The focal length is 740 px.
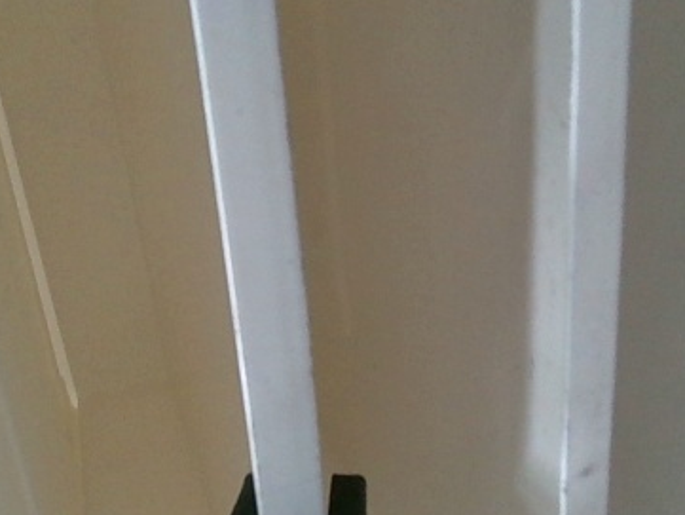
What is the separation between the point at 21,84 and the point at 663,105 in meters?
0.31

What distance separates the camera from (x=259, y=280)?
0.12 metres

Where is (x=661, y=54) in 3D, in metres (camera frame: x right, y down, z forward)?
(0.091, -0.058, 0.209)

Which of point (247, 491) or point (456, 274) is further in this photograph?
point (456, 274)

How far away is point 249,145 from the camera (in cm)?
11.2

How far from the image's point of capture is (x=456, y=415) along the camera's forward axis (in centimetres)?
23.3

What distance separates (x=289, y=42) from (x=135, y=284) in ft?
0.62

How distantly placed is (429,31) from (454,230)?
0.06 m

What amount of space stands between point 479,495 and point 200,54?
0.17 metres

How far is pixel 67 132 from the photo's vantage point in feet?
1.29

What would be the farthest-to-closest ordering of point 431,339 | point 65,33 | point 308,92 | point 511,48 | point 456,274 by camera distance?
point 65,33 > point 308,92 > point 431,339 > point 456,274 > point 511,48

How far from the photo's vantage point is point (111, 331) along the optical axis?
1.431 feet

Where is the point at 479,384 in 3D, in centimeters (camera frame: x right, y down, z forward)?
(4.0, 3.7, 21.3)

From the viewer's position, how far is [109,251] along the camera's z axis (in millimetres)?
421

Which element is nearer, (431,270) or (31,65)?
(431,270)

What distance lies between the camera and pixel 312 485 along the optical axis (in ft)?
0.43

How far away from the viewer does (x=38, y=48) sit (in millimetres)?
373

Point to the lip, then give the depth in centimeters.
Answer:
(259, 280), 11.8 centimeters
